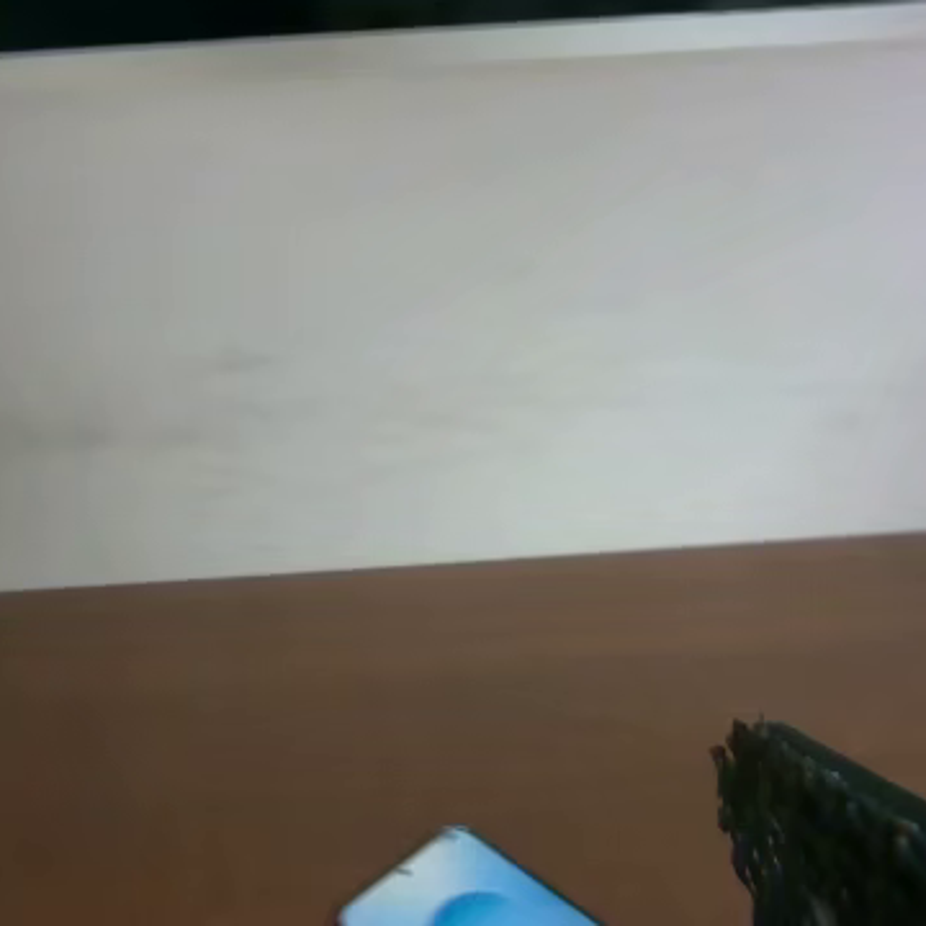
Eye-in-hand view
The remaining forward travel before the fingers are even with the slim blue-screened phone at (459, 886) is 162mm.
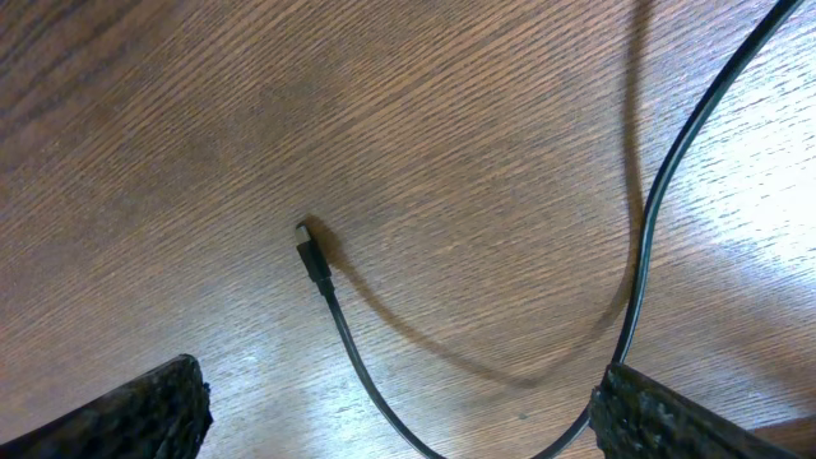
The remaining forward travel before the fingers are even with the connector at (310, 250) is 87mm.
